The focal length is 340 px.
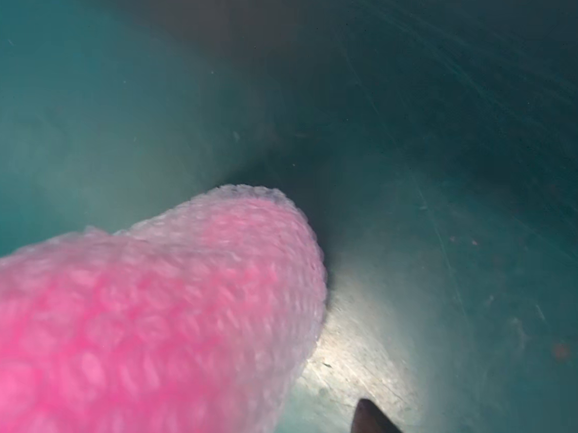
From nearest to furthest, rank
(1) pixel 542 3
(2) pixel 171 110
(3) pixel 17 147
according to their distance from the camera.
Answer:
1. (1) pixel 542 3
2. (2) pixel 171 110
3. (3) pixel 17 147

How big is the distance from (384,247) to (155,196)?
13.5 centimetres

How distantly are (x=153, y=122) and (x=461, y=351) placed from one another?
0.200m

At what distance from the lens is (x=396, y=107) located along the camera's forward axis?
17.7 cm

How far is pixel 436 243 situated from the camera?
0.591 feet

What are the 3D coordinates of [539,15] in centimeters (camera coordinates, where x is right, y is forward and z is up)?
(9.5, 16.4, 7.3)

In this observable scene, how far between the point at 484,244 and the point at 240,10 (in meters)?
0.159

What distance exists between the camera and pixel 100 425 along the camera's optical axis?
62 mm

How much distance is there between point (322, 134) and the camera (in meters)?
0.185

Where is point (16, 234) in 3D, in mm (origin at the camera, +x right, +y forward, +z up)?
(-222, 241, -13)

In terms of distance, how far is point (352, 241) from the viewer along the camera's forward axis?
18.7 centimetres

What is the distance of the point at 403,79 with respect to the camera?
175 millimetres

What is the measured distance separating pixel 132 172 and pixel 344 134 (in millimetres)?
130

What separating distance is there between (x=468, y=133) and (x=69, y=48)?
237 millimetres

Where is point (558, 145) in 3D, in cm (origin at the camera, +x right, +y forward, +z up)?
(10.5, 16.8, 2.6)

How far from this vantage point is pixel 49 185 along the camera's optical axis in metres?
0.226

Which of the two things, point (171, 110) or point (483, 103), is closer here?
point (483, 103)

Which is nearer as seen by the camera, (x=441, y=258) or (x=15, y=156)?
(x=441, y=258)

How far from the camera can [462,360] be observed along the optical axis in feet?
0.600

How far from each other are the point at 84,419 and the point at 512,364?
184 millimetres

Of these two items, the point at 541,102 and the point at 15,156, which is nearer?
the point at 541,102

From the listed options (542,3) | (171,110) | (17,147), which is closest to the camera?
(542,3)

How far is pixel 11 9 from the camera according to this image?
21.9 cm
